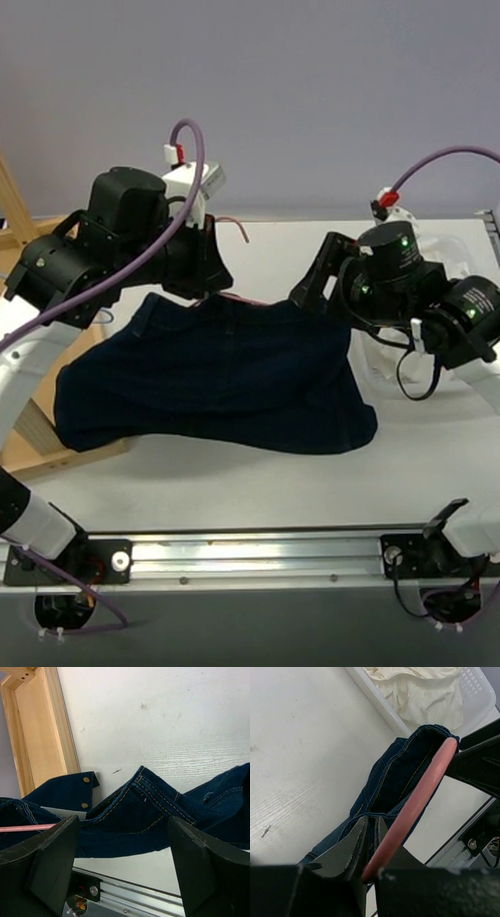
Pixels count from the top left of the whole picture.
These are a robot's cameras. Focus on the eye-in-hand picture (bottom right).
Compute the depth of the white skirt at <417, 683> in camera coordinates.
17.9 in
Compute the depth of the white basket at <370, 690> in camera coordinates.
18.0 in
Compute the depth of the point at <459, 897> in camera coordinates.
1.2 in
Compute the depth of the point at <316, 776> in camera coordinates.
19.9 in
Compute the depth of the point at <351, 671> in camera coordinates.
20.4 in
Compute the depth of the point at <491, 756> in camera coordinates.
6.6 in
